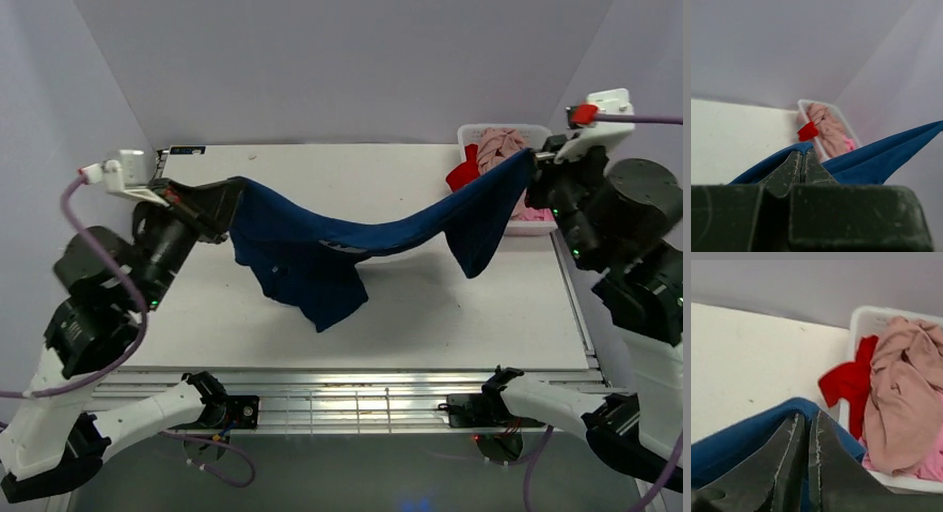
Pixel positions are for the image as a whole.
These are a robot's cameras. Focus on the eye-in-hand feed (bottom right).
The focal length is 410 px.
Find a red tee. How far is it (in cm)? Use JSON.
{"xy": [846, 384], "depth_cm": 64.8}
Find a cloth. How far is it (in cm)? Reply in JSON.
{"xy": [716, 452], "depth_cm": 17.3}
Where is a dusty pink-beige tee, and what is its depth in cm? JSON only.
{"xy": [914, 394], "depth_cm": 64.7}
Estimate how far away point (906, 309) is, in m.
0.826
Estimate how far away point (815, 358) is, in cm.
81.8
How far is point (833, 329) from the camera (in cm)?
87.2
